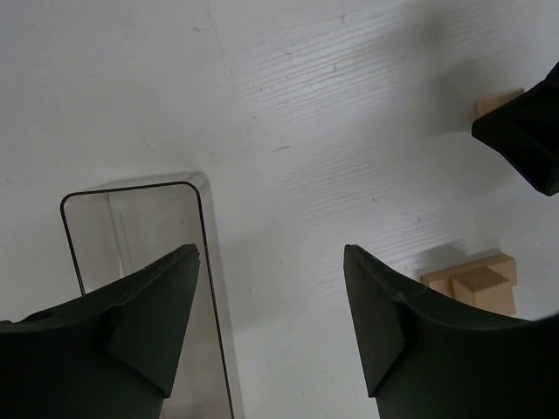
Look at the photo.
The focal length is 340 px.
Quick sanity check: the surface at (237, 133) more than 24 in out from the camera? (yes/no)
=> no
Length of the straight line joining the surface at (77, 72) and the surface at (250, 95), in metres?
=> 0.116
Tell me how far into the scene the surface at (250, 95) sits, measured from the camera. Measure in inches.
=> 9.5
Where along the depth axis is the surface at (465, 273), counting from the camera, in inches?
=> 10.8
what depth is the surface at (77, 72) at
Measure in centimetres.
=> 22.7
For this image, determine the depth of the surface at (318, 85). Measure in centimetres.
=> 24.4
